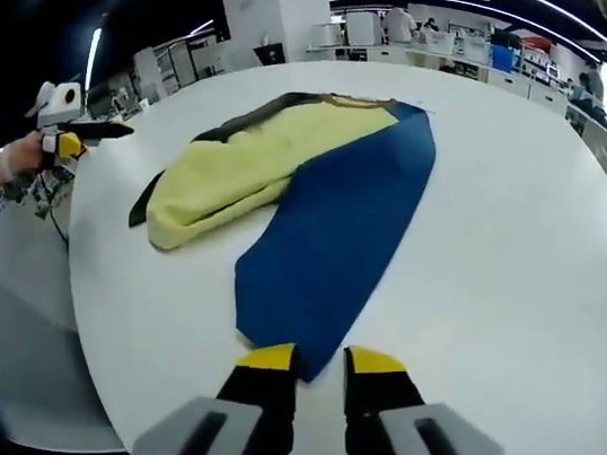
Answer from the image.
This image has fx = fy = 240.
Q1. closest to cam between the point at (x=297, y=71) and the point at (x=328, y=297)?
A1. point at (x=328, y=297)

Q2. What's the camera depth reading for the point at (x=492, y=119)? Use cm. Leave out the unit.
A2. 31.6

Q3. At what distance from the camera does the point at (x=496, y=366) appear? Use cm. Leave out the unit.
A3. 8.6

Q4. Assess if the point at (x=181, y=349) is at a larger distance from the camera than the point at (x=208, y=116).
A4. no

Q5. Report the point-to-point distance between the point at (x=297, y=71) and the point at (x=328, y=297). Use cm. Leave out the unit.
A5. 93.5

